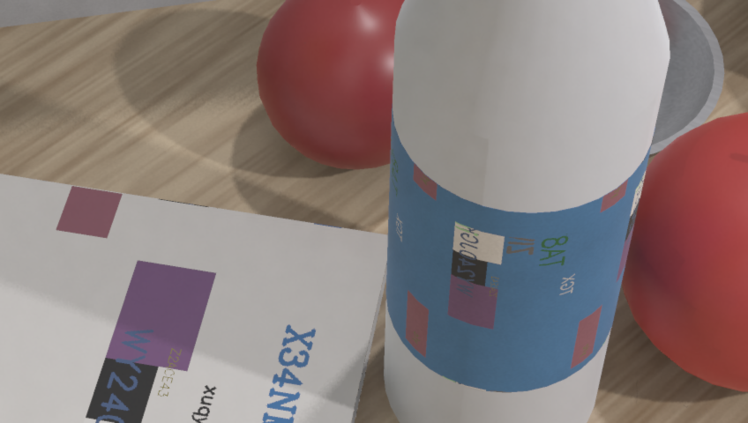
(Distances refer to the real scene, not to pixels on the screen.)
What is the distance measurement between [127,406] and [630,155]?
167 millimetres

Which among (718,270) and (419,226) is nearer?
(419,226)

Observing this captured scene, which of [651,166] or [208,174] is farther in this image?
[208,174]

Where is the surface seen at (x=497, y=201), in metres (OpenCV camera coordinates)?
(0.027, -0.002, 0.383)

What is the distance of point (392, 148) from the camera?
1.335ft

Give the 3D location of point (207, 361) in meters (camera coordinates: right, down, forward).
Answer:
(-0.046, 0.041, 0.485)

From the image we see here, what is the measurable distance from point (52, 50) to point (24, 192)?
0.215 feet

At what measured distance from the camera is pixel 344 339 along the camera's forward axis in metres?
0.490

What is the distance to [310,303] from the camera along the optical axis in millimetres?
497

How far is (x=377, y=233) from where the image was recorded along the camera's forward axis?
20.21 inches

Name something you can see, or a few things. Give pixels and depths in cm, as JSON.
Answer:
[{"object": "ball", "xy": [331, 78], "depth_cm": 49.5}]

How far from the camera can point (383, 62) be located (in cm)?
49.5

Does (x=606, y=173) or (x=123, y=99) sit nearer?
(x=606, y=173)

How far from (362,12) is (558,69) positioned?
0.150 meters

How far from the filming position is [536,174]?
0.374m

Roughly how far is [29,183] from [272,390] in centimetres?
10.3

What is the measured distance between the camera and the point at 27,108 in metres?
0.551

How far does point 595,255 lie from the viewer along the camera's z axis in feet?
1.334
